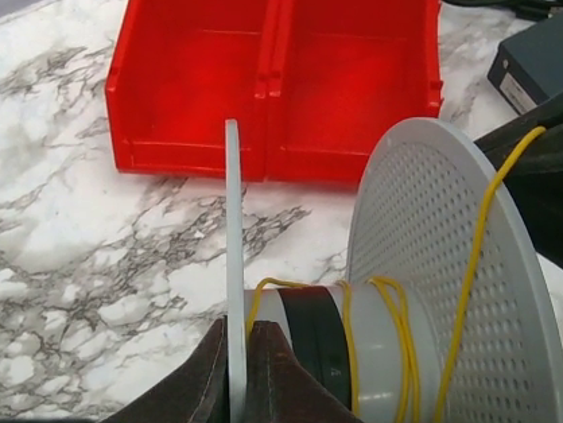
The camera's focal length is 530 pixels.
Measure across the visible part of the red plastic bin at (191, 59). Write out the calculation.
True size ≈ 11.9 cm
Opposite edges: (113, 55), (269, 69)
Size in pixels = sqrt((269 - 113)^2 + (69 - 55)^2) = 157 px
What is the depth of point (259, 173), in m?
0.408
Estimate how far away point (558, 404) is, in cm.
10.9
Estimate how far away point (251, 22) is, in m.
0.480
